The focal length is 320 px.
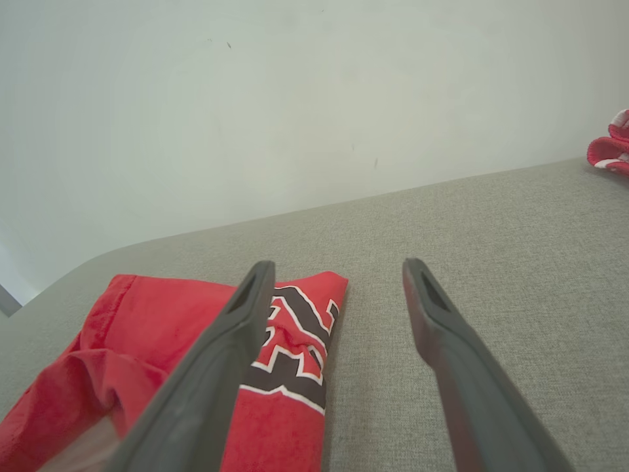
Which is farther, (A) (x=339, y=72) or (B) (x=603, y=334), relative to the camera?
(A) (x=339, y=72)

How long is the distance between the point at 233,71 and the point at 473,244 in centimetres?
50.7

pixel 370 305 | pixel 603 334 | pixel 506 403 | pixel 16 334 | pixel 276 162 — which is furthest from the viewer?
pixel 276 162

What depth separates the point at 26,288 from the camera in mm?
1015

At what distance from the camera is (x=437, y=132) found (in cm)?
53.2

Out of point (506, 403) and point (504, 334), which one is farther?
point (504, 334)

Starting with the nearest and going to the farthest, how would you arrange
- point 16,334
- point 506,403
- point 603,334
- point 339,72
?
point 506,403, point 603,334, point 16,334, point 339,72

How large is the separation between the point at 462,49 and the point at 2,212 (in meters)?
1.132

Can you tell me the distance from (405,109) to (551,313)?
0.435 meters

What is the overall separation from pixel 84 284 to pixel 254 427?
404mm

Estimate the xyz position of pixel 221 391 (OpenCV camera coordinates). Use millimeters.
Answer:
(-20, 33, 68)

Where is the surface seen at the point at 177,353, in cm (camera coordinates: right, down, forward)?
(-9.0, 7.7, 21.4)

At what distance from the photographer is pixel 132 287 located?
0.285 m

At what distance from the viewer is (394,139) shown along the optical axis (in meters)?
0.556

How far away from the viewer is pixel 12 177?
2.706 feet

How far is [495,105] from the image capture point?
490 millimetres

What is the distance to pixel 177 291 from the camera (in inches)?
10.39

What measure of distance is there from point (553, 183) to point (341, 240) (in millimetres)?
227

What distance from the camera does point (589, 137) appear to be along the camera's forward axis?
0.470 meters

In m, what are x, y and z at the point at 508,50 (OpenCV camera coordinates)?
(0.280, -0.271, 0.455)

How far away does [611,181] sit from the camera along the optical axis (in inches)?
11.00

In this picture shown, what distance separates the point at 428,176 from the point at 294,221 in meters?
0.281

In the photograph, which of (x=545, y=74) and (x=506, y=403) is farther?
(x=545, y=74)
